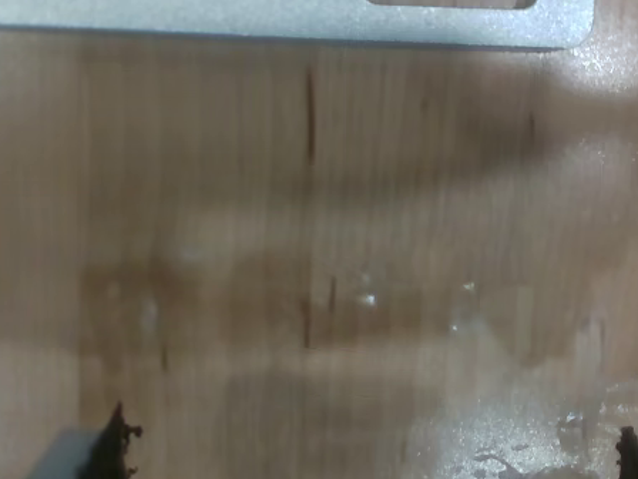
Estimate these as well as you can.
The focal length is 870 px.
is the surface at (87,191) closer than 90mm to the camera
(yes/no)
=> no
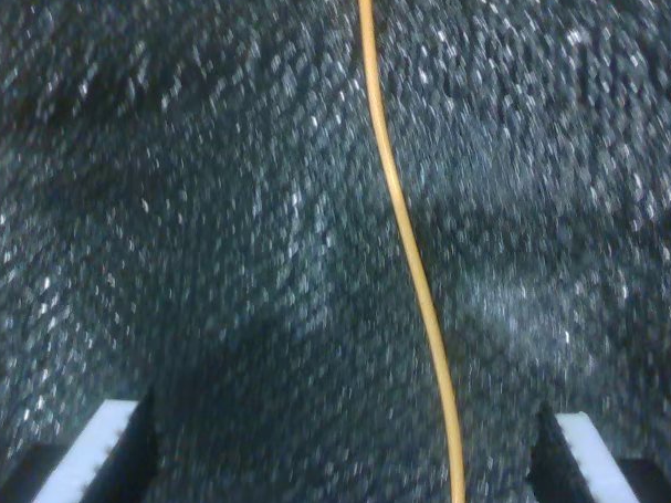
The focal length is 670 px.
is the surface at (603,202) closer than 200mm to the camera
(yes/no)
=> no
